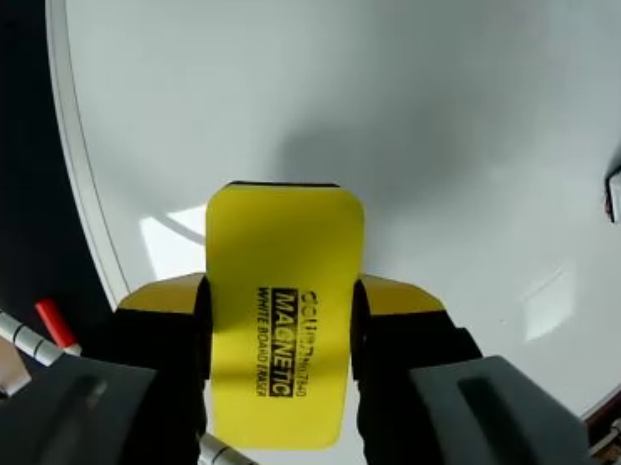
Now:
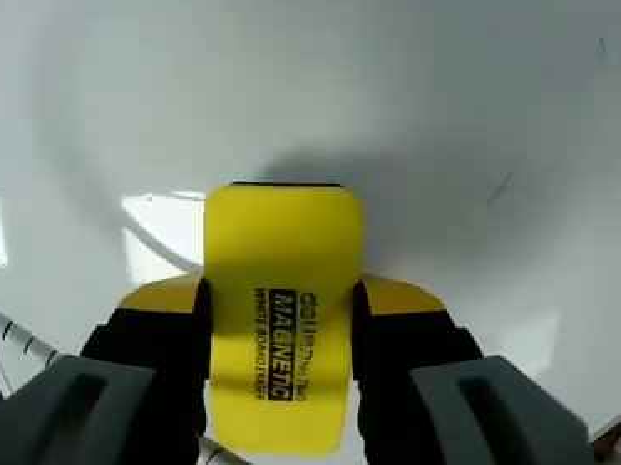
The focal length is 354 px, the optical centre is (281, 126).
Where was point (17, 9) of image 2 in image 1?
[185, 98]
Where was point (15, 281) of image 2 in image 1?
hidden
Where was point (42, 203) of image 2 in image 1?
hidden
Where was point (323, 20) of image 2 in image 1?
[515, 98]
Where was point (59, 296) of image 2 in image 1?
hidden
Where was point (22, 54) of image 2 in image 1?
[220, 154]
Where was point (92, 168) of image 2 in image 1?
hidden
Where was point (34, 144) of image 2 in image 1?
hidden
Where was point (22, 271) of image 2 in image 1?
hidden
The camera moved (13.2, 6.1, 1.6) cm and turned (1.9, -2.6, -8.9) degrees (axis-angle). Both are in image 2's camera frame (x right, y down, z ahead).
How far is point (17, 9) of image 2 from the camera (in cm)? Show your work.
In image 1: (185, 98)
Lens distortion: too large to triangulate
Depth ≈ 17.4 cm
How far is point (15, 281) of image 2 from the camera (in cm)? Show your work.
In image 1: hidden, so can't triangulate
Depth ≈ 15.8 cm
